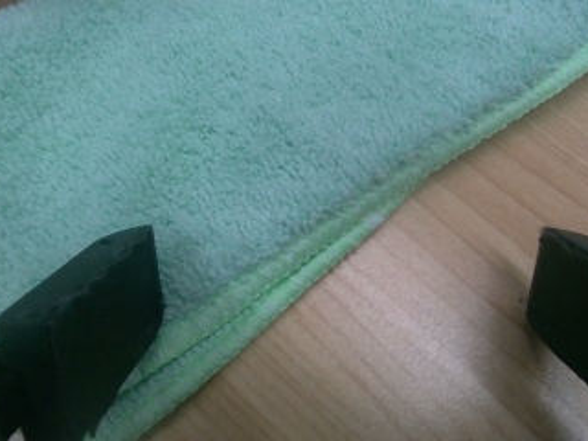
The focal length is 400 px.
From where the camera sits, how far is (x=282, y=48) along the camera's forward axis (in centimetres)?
11.5

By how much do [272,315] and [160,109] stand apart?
0.203 feet

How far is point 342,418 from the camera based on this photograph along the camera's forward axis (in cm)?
8.9

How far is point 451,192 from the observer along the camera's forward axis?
11.0cm

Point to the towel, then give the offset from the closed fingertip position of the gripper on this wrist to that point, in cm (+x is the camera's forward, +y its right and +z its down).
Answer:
(223, 129), offset (-0.8, -3.1, -3.2)

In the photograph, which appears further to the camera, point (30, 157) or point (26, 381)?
point (30, 157)

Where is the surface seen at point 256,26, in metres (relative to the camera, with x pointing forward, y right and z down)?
(0.120, -0.011, -0.058)

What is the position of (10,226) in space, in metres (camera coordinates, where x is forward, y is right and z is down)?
(0.097, -0.068, 0.002)

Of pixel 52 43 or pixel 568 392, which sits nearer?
pixel 568 392

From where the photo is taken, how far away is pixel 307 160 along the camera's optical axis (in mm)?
99

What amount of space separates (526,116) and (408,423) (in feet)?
0.31

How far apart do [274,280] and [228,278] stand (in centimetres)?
1.0

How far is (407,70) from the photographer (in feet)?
0.36

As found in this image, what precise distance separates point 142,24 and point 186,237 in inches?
2.86

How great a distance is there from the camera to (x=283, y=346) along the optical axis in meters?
0.10

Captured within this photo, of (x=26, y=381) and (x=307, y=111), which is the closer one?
(x=26, y=381)

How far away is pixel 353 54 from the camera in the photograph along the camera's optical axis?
0.370 ft

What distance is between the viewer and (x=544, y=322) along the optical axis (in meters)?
0.08
